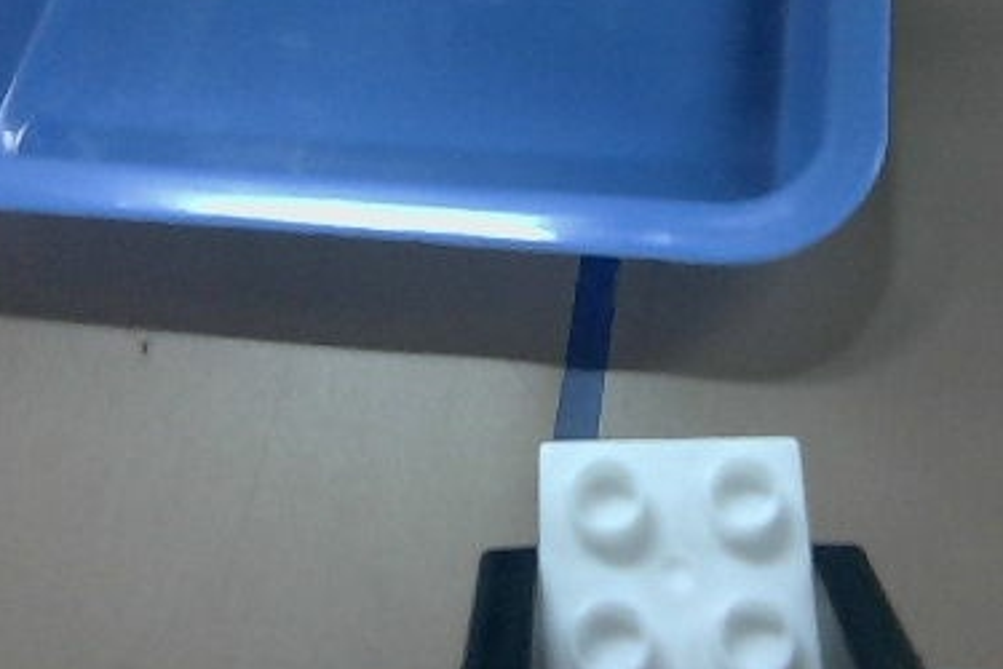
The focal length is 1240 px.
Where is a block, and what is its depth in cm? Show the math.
Location: (678, 622)
Endpoints: (541, 588), (811, 588)
Apparent span = 811 - 541 = 270 px
Real span ≈ 3.1 cm
Distance from the camera = focal length · real span / apparent span = 1240 · 3.1 / 270 = 14.2 cm
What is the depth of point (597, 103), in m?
0.330
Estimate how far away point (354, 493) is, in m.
0.281
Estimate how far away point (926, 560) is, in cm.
26.0
